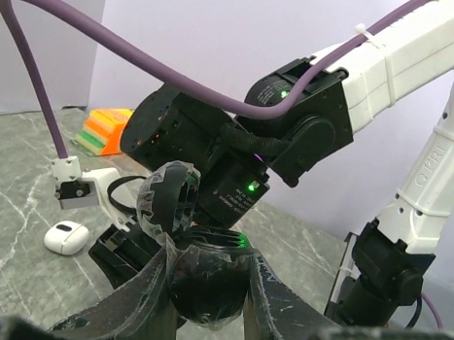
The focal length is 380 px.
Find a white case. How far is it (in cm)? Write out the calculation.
Pixel: (66, 238)
Edges: (46, 231), (85, 244)
Size in the image = sqrt((85 - 46)**2 + (244 - 231)**2) = 41 px
Physical size ~ 4.8 cm
Distance = focal length * physical size / size in the image = 380 * 4.8 / 41 = 44.5 cm
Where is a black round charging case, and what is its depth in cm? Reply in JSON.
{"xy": [206, 283], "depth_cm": 10.3}
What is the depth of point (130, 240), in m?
0.304
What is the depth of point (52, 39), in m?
0.792
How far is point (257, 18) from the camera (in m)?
0.738
